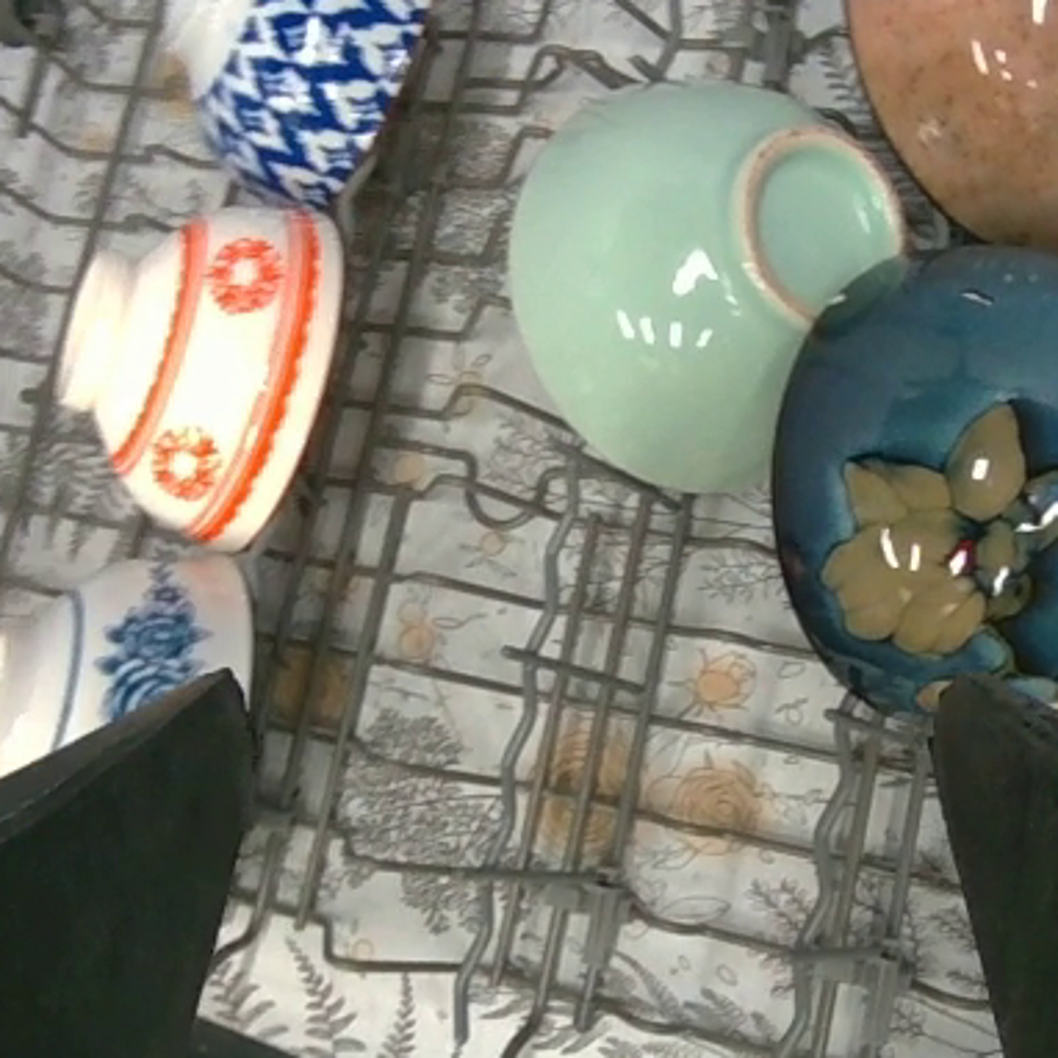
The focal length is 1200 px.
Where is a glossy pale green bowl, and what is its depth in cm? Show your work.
Position in the image: (710, 209)
Opposite edges: (582, 434), (785, 94)
Apparent size = sqrt((785 - 582)^2 + (434 - 94)^2) = 396 px
True size ≈ 10.3 cm
Depth = focal length * true size / apparent size = 1200 * 10.3 / 396 = 31.2 cm
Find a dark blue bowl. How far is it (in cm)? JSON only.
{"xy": [979, 330], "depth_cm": 26.0}
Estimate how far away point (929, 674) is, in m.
0.273
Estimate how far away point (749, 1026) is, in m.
0.351
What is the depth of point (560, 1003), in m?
0.367
